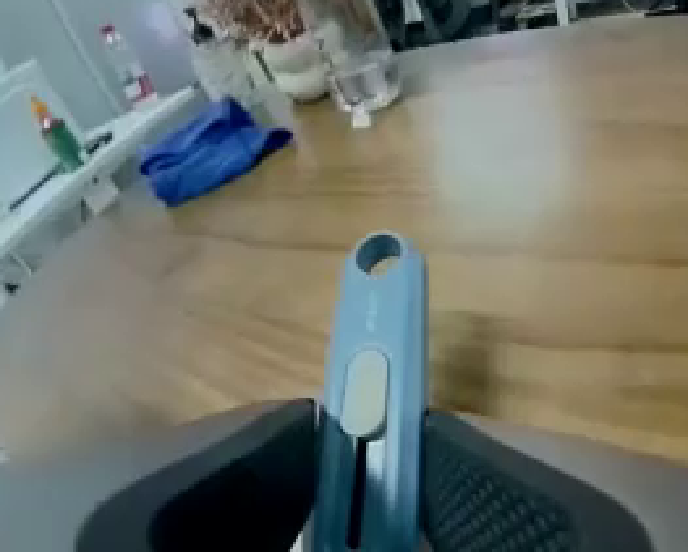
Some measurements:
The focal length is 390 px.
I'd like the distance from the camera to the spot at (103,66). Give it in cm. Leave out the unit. 117.6
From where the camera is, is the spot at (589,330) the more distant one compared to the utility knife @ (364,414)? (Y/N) Y.
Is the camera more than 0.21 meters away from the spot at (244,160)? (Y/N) Y.
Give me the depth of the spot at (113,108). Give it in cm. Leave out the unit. 125.1
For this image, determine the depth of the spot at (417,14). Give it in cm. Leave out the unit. 155.0
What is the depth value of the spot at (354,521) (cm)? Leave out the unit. 10.4
